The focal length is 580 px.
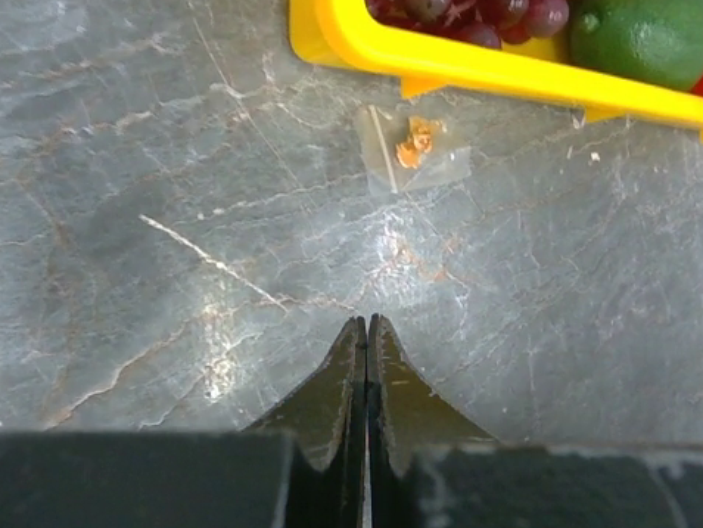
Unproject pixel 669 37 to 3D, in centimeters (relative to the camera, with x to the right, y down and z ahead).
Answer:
(15.2, -10.8, 26.6)

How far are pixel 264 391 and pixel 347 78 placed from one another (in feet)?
0.439

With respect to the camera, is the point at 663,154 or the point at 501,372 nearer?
the point at 501,372

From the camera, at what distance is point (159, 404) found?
212mm

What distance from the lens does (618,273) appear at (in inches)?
13.79

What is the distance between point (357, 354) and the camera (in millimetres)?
116

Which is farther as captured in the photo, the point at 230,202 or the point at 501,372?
the point at 501,372

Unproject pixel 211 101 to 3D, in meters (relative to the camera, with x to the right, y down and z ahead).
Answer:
(-0.052, -0.060, 0.215)

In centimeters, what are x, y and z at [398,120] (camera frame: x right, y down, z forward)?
(2.1, -6.4, 25.5)

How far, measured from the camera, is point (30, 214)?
188 mm

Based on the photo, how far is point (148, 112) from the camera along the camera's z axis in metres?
0.204

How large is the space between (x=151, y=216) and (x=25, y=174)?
0.040m

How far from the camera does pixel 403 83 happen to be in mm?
241

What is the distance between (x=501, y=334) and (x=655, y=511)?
0.912ft

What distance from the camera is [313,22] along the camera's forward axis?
0.209m

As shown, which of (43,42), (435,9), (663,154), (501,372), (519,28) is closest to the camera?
(43,42)

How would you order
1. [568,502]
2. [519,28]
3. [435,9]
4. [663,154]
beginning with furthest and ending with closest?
[663,154], [519,28], [435,9], [568,502]

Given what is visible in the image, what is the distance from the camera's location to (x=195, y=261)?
0.708 feet

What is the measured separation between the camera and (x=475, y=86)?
0.213 m

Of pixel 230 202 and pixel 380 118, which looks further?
pixel 380 118

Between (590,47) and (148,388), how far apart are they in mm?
251

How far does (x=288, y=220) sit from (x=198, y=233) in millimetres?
37
